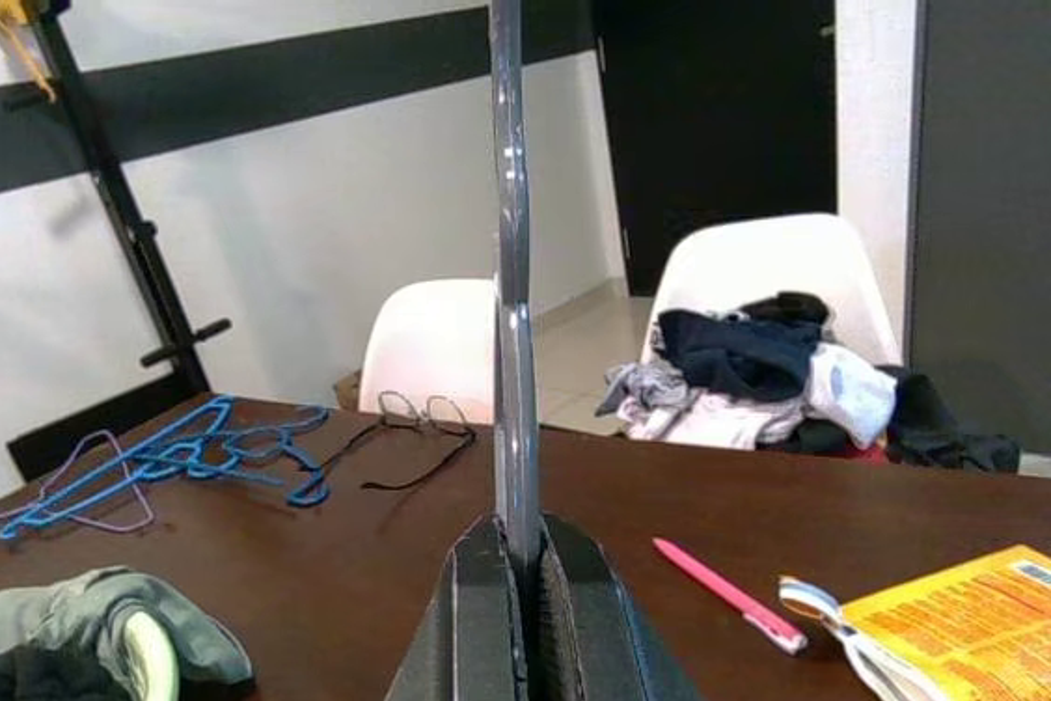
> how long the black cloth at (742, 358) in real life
I'd put the black cloth at (742, 358) at 188 millimetres.
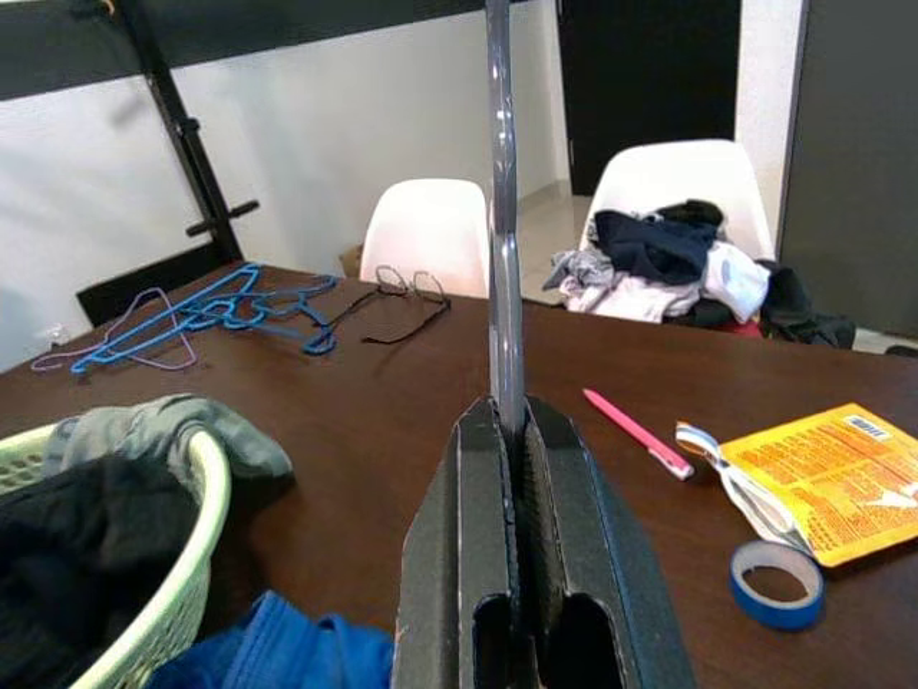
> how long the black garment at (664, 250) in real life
I'd put the black garment at (664, 250) at 190 millimetres.
